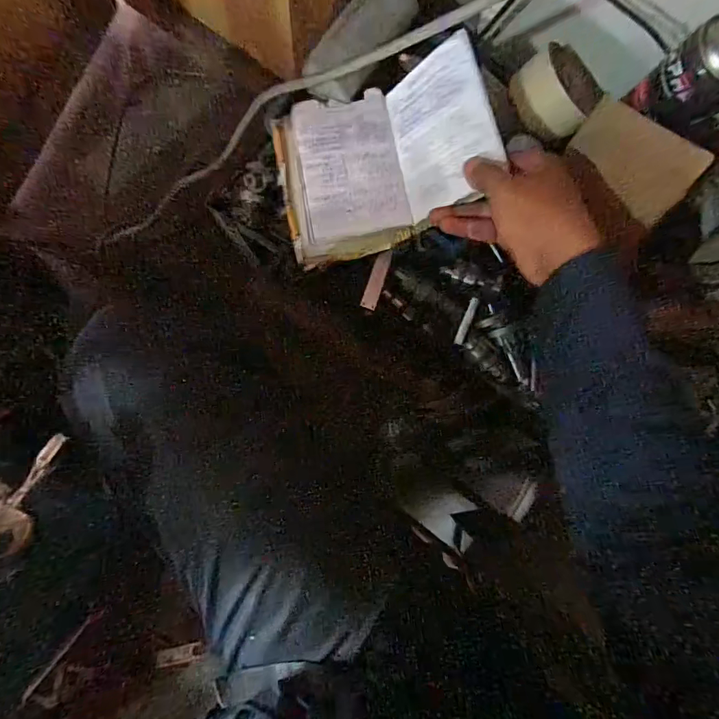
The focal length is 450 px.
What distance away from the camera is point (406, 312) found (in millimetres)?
513

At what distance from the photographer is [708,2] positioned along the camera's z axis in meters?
0.396

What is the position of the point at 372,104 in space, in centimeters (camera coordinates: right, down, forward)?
(1.4, -26.9, 47.6)

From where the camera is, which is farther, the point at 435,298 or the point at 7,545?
the point at 435,298

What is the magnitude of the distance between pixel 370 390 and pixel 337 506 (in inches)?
5.29

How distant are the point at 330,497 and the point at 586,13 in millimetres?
583

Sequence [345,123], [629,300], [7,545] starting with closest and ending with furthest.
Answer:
[7,545] < [629,300] < [345,123]

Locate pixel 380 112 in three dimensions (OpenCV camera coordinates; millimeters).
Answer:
(22, -259, 474)

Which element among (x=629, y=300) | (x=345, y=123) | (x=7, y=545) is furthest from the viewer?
(x=345, y=123)

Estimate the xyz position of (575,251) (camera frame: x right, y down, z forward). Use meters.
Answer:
(0.159, -0.079, 0.332)

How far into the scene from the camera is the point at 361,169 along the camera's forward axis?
1.502ft

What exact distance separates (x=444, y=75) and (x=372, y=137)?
0.287 ft

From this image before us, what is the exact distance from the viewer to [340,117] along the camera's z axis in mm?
473

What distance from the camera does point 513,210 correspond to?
1.169 feet

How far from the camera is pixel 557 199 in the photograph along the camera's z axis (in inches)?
13.33

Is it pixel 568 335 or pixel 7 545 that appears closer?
pixel 7 545

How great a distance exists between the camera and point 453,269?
0.498 m

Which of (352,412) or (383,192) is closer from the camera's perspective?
(383,192)

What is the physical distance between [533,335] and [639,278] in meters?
0.115

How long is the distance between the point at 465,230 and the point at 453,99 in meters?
0.130

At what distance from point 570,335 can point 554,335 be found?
0.63 inches

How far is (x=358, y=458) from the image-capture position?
1.683 ft

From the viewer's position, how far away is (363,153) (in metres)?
0.462
